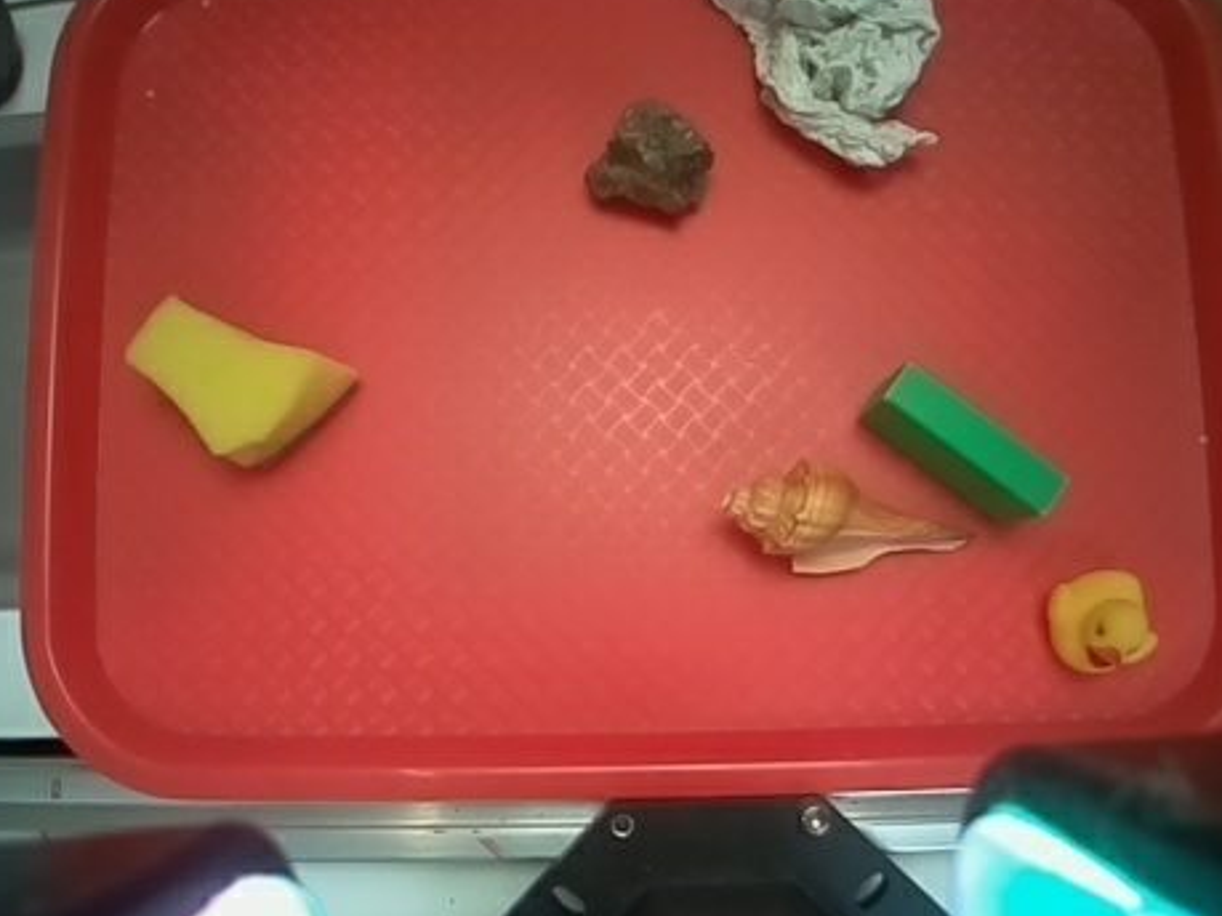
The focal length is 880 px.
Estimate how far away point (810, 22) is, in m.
0.275
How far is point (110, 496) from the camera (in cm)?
28.7
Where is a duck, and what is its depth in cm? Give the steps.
Position in the image: (1103, 621)
Edges: (1050, 635), (1148, 608)
Size in the image = sqrt((1148 - 1050)^2 + (635 - 608)^2) = 102 px
Physical size: about 3.0 cm
Distance = focal length * physical size / size in the image = 880 * 3.0 / 102 = 25.9 cm
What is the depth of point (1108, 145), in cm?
29.8
